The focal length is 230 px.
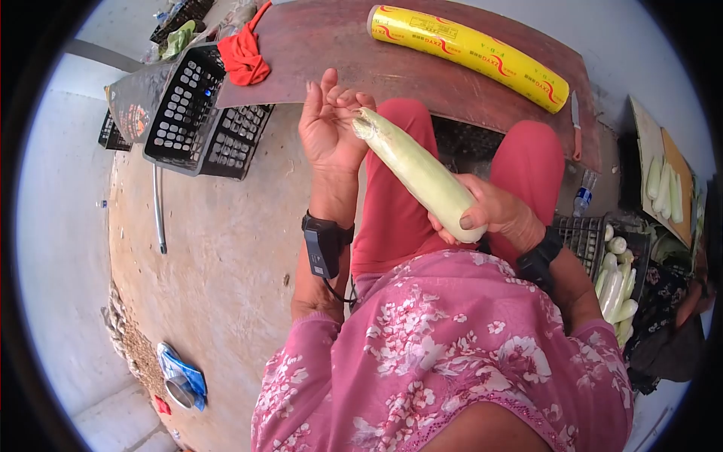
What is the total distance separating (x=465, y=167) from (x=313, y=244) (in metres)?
0.602

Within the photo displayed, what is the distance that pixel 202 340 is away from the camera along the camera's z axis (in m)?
0.887

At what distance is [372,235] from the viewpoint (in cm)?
39.4

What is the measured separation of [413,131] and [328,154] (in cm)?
15.0

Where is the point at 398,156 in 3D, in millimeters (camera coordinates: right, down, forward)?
(29, -77, 222)

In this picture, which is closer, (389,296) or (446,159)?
(389,296)

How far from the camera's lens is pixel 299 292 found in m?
0.308

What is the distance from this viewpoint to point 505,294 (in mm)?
223

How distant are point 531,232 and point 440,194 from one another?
0.155m

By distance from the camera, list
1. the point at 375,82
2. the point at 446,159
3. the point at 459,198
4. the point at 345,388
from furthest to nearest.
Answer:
the point at 446,159
the point at 375,82
the point at 459,198
the point at 345,388

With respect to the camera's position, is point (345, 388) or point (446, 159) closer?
point (345, 388)

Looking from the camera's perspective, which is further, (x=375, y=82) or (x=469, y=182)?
(x=375, y=82)

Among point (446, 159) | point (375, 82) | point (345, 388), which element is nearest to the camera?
point (345, 388)

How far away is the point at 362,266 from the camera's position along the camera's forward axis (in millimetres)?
424

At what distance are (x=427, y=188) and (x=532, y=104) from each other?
385mm

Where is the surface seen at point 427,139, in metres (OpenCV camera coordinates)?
(0.091, -0.148, 0.338)

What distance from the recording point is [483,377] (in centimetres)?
12.7

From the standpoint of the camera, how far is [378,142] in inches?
8.61

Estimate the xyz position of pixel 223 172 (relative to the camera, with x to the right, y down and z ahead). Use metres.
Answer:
(-0.488, -0.202, 0.640)

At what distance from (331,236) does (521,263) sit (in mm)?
239

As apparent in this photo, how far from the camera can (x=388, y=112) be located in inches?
12.49

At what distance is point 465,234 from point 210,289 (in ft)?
3.447

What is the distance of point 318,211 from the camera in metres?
0.277
